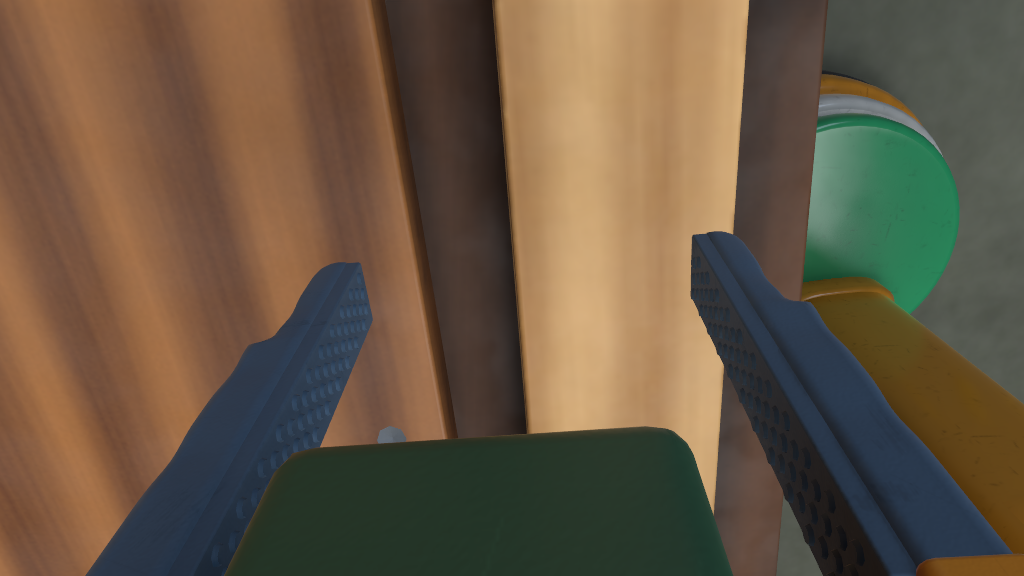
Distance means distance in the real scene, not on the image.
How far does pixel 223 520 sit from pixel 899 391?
770mm

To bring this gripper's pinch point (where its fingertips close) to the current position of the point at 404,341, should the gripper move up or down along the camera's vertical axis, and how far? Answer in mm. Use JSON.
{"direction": "down", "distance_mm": 22}

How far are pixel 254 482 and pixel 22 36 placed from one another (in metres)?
0.176

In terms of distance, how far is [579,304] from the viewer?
253 mm

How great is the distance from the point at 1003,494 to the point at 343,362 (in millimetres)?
641

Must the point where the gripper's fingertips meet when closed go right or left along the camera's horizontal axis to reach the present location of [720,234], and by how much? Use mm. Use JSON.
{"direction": "right", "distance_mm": 45}

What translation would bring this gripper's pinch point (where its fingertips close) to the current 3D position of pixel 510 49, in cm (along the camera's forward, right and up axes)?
(4.5, -0.4, 7.3)

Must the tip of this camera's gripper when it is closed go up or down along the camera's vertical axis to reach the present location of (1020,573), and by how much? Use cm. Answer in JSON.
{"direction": "down", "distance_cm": 3.2}

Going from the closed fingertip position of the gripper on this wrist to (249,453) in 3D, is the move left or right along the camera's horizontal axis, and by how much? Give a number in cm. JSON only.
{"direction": "left", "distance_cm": 4.4}

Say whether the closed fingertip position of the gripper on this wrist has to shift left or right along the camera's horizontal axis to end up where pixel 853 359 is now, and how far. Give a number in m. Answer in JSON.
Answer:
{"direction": "right", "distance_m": 0.051}

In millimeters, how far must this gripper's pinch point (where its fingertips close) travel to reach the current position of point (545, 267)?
78

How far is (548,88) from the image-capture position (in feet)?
0.719

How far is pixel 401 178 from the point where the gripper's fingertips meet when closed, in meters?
0.076

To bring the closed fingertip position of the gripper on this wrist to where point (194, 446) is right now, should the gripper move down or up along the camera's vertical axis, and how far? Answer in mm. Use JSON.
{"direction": "down", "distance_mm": 27}

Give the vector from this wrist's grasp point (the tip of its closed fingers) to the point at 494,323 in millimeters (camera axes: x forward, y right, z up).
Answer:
(118, -11, -17)

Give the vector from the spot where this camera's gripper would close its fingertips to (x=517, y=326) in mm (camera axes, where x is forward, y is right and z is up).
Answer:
(119, -1, -19)

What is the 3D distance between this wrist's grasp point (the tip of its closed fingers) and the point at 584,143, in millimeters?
78

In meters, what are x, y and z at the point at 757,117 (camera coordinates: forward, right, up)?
(0.255, 0.092, 0.064)

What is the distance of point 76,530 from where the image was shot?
277mm

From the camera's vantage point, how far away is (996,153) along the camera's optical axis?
3.560ft
